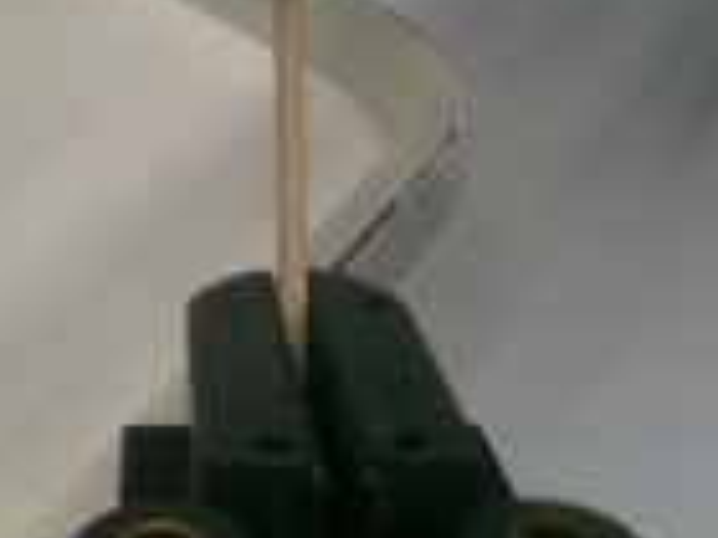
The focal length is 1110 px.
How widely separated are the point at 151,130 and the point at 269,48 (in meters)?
0.038

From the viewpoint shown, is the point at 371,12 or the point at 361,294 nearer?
the point at 361,294

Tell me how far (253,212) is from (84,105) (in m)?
0.040

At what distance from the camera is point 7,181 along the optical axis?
18.9cm

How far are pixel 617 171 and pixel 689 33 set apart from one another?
0.064m

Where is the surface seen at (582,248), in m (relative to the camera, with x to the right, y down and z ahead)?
(0.041, -0.004, 0.222)

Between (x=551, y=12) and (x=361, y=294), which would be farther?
(x=551, y=12)

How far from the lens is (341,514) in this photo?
82mm

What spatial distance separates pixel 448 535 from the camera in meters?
0.075

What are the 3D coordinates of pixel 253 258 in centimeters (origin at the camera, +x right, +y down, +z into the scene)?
(-1.9, -0.2, 19.4)

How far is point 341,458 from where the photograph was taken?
8.5 cm

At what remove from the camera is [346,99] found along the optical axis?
229 millimetres

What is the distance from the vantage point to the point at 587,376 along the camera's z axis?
0.657 ft

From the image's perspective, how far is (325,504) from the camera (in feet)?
0.276

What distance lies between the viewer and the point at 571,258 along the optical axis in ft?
0.720

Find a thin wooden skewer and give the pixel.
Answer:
(289, 125)

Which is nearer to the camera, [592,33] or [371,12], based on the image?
[371,12]
